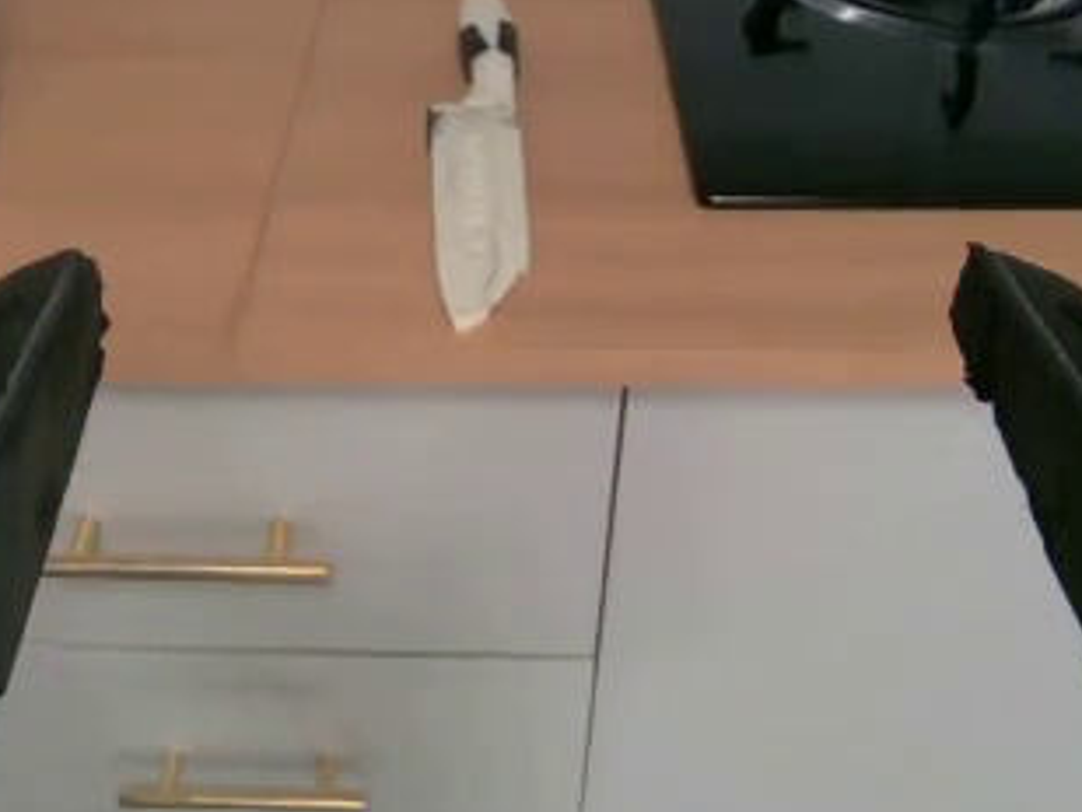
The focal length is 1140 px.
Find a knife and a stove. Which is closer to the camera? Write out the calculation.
Knife: at (481, 229), depth ≈ 48.1 cm
Stove: at (1010, 29), depth ≈ 60.5 cm
Compare the depths: 48.1 < 60.5
Closer: knife
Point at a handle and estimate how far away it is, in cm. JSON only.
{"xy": [85, 561], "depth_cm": 53.5}
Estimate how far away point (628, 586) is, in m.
0.571
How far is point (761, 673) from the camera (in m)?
0.631
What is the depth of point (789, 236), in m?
0.490
